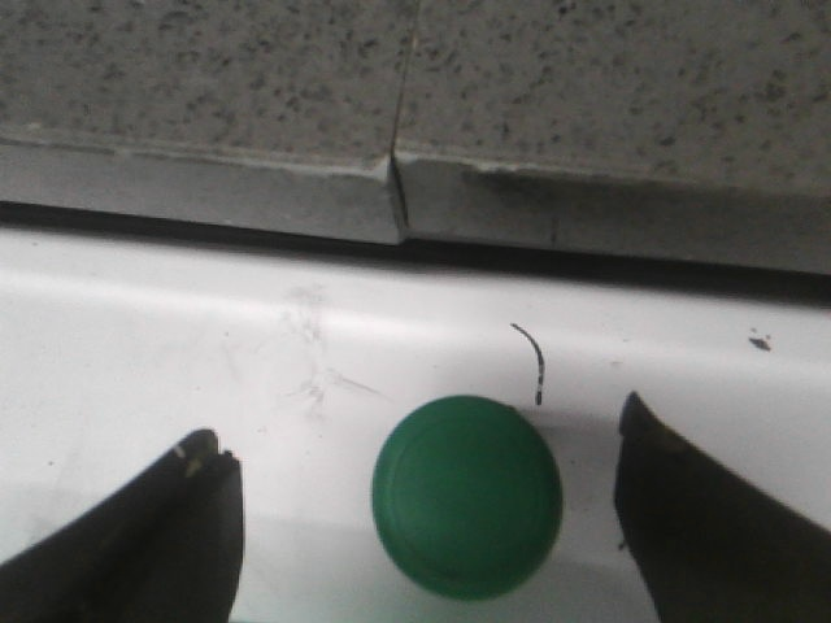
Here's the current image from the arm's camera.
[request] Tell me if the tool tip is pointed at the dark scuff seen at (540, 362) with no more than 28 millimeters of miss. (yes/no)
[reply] No
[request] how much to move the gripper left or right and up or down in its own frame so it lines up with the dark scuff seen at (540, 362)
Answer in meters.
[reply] right by 0.040; down by 0.026
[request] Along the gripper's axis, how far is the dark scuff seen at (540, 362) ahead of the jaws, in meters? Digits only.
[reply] 0.096
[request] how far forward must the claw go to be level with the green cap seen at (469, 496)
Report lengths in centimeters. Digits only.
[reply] 1.0
